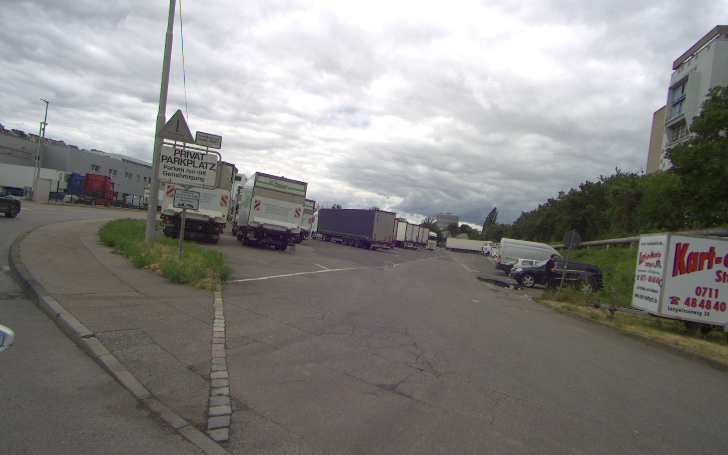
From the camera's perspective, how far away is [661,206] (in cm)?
4857

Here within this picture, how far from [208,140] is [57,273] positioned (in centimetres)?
417

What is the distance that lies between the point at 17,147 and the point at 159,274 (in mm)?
86609

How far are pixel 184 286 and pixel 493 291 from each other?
12073 millimetres

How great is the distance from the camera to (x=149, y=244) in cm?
1085

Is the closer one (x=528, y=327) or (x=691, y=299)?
(x=528, y=327)

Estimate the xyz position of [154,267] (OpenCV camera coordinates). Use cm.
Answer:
(-466, 63, 829)

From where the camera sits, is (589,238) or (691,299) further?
(589,238)

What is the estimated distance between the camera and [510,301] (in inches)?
472

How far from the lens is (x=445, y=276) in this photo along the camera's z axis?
20.2m

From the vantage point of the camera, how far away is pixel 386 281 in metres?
12.7

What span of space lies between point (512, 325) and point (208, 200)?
522 inches

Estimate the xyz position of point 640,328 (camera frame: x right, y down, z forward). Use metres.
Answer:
(6.69, 2.12, 9.11)

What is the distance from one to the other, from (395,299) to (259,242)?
42.8 ft

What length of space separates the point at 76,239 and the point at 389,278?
34.8 ft

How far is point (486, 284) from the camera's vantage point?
19.4 meters

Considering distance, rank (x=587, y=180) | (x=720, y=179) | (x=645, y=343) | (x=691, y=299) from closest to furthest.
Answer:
(x=645, y=343) < (x=691, y=299) < (x=720, y=179) < (x=587, y=180)

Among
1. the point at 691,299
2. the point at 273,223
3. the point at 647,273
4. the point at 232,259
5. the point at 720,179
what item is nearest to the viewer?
the point at 691,299

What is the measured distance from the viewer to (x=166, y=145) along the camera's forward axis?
8830 mm

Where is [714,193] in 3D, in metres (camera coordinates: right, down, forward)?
(19.04, -2.31, 20.41)

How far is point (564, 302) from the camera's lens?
12225 millimetres

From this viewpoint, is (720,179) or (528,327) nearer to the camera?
(528,327)

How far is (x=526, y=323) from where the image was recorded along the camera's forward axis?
27.3 feet
